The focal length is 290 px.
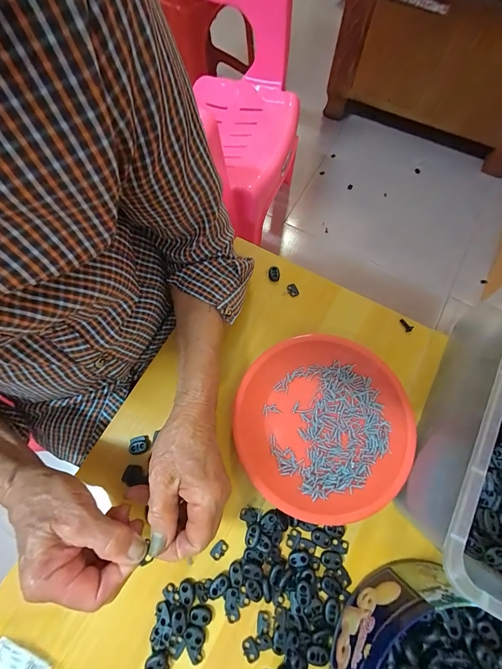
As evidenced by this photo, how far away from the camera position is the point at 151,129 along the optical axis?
7.03 inches

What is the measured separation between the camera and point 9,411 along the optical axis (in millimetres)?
347

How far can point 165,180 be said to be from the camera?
0.22 m

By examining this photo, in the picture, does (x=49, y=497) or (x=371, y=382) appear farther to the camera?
(x=371, y=382)

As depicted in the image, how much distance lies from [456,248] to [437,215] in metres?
0.19

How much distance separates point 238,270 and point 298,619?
0.35 m

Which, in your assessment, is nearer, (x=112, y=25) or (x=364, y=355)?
(x=112, y=25)

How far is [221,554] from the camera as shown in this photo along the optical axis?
0.30 meters

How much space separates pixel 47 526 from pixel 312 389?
27.3 centimetres

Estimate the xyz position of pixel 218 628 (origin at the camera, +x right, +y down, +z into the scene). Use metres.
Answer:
(-0.032, 0.288, 0.283)

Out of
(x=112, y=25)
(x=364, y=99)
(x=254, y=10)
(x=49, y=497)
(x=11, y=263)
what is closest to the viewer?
(x=112, y=25)

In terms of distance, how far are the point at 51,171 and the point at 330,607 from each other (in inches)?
16.33

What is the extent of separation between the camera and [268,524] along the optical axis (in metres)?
0.30

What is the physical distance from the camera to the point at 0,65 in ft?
0.39

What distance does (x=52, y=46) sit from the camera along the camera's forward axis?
4.68 inches

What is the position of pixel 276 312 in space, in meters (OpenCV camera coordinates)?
(0.034, -0.031, 0.397)

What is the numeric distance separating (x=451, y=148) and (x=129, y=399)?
1271 millimetres

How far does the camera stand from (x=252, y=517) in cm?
30.8

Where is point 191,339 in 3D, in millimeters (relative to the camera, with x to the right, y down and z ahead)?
(-62, 6, 303)

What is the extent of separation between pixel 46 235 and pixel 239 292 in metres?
0.20

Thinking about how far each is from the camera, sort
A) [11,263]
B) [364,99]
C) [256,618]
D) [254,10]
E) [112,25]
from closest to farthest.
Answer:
1. [112,25]
2. [11,263]
3. [256,618]
4. [254,10]
5. [364,99]

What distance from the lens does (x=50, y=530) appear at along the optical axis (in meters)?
0.21
